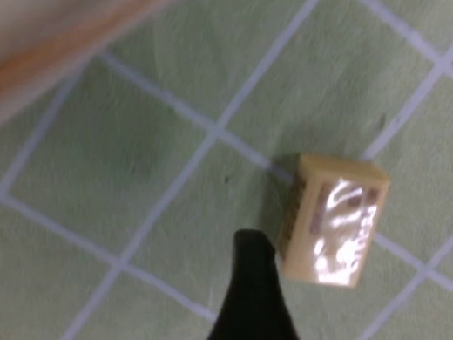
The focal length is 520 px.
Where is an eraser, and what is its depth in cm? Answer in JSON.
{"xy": [337, 195], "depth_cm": 14.0}
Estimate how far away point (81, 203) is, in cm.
15.9
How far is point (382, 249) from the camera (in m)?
0.16
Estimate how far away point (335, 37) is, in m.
0.15
